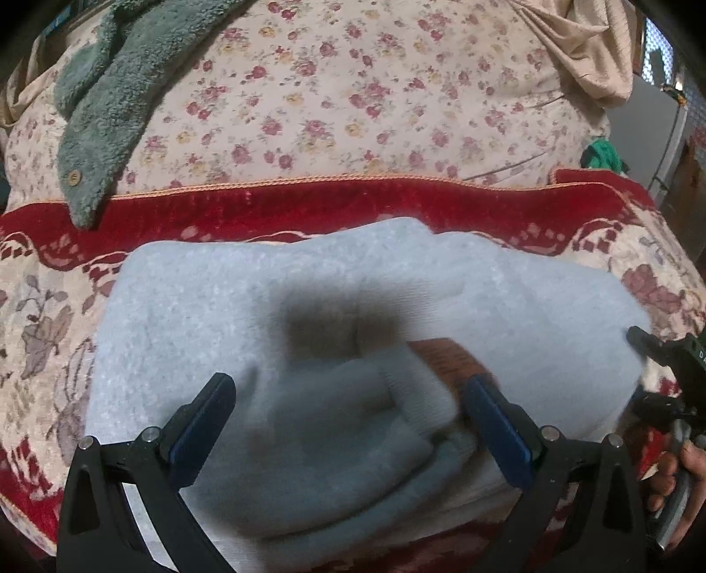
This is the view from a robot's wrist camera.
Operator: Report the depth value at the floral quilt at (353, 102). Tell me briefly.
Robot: 33 cm or so.
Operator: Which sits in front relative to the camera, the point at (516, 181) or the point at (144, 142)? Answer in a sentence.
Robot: The point at (144, 142) is the nearer one.
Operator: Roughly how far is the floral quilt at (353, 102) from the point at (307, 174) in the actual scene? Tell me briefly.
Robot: Around 14 cm.
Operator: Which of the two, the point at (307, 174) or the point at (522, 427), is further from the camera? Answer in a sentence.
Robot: The point at (307, 174) is the more distant one.
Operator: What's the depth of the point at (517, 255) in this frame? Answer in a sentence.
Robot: The point at (517, 255) sits about 23 cm away.
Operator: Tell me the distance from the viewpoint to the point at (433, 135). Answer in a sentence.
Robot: The depth is 36 cm.
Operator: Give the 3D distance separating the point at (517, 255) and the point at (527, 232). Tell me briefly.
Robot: Estimated: 20 cm.
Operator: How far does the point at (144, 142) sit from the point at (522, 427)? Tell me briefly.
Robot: Around 52 cm, point to point.
